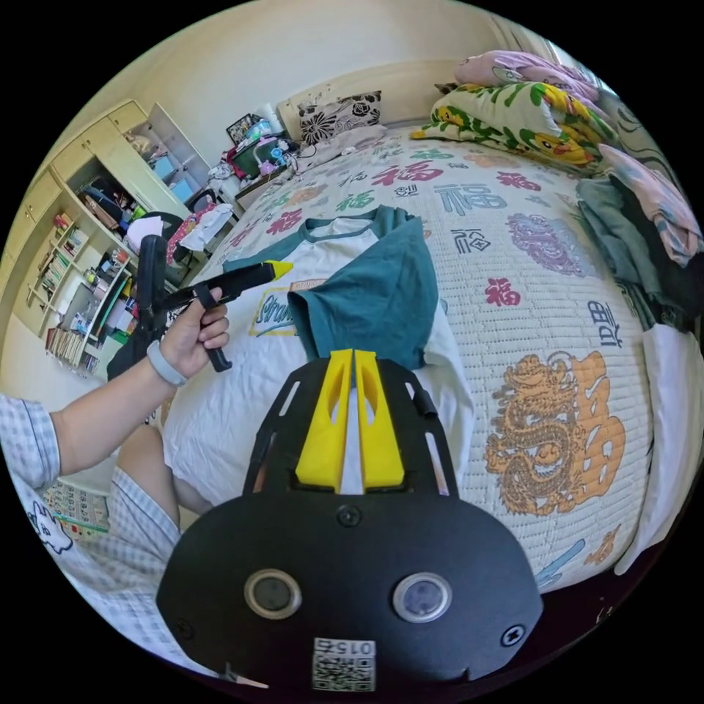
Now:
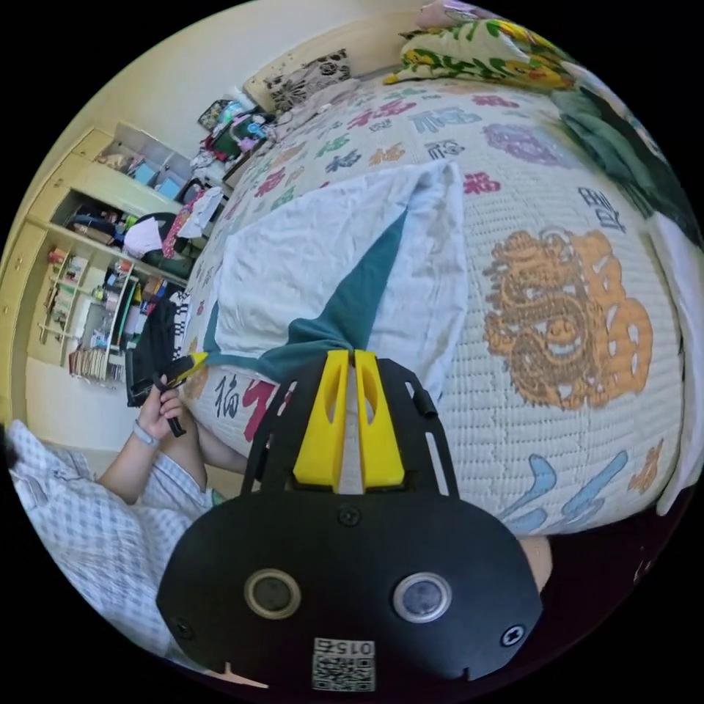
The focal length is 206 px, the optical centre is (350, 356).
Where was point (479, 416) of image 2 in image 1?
hidden
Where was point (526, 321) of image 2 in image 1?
[521, 445]
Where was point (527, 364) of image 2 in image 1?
[515, 482]
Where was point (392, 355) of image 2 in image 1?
hidden
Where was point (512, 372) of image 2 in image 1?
[502, 488]
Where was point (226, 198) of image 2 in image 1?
[235, 218]
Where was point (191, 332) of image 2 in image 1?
hidden
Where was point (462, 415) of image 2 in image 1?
hidden
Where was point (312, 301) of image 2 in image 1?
hidden
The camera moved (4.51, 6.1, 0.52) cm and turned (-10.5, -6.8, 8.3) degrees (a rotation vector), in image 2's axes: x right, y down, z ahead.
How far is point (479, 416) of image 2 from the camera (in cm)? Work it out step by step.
Match in image 1: hidden, so can't triangulate
Depth ≈ 13.7 cm
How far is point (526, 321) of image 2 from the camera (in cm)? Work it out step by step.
Match in image 1: (521, 445)
Lens distortion: too large to triangulate
Depth ≈ 13.0 cm
